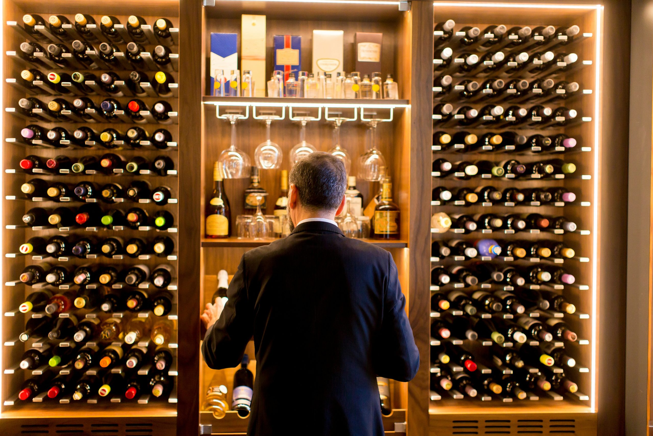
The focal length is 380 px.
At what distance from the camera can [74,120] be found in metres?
2.34

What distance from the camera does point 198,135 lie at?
2.07m

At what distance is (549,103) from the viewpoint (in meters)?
2.54

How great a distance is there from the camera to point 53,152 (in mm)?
2447

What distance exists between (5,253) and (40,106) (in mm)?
879

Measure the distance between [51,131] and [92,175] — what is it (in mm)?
385

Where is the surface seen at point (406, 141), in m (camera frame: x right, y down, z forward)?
(0.47, -0.45, 2.22)

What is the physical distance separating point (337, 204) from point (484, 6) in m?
1.78

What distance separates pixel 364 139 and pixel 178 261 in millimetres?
1410

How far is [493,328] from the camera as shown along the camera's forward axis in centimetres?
236

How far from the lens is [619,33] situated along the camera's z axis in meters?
2.21

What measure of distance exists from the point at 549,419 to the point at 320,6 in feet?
9.18

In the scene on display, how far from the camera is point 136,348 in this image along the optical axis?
2219 millimetres

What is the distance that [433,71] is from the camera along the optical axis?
2.19 metres

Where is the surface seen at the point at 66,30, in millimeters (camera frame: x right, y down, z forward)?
(-1461, -1051, 2135)

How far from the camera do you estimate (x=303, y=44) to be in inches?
100

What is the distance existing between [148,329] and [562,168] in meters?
2.79

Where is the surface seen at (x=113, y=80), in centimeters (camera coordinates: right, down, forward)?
(-121, -78, 215)
